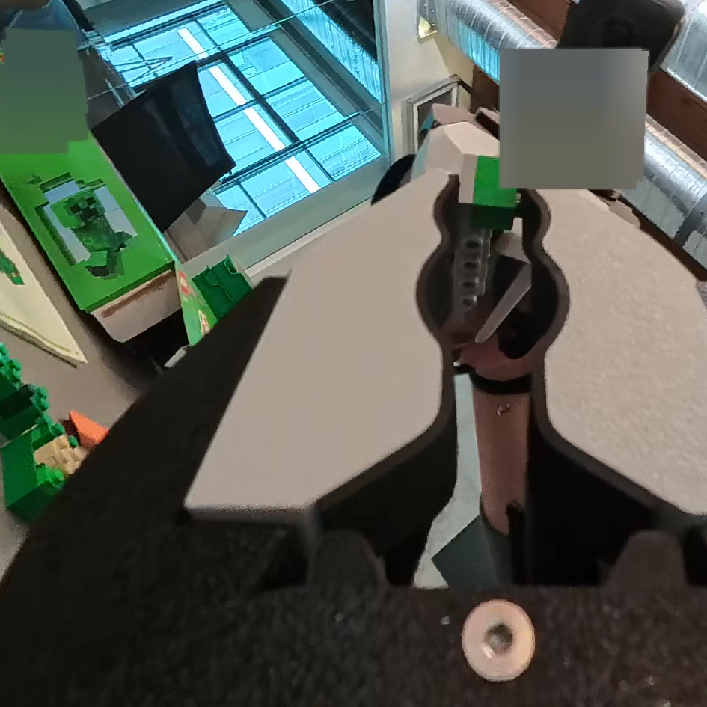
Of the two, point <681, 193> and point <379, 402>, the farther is point <681, 193>.
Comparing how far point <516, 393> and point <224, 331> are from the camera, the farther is point <516, 393>.
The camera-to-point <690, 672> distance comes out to 5.0 cm.
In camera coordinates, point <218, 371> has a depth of 8.7 cm.
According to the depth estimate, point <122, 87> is 465.7 cm from the camera.
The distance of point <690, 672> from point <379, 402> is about 4.2 cm.
